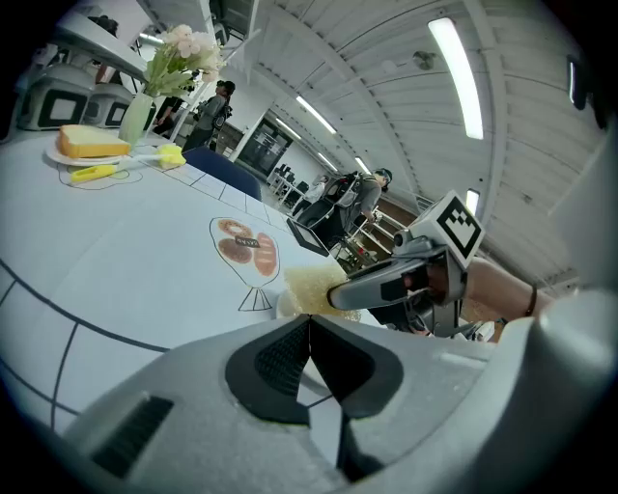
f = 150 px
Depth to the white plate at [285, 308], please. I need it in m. I'd say 0.158 m.
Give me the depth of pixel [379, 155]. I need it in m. I'd say 3.207 m.
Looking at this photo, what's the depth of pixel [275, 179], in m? Approximately 4.272 m.
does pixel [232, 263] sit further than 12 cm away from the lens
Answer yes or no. Yes.
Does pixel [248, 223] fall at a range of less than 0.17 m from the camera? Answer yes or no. No.
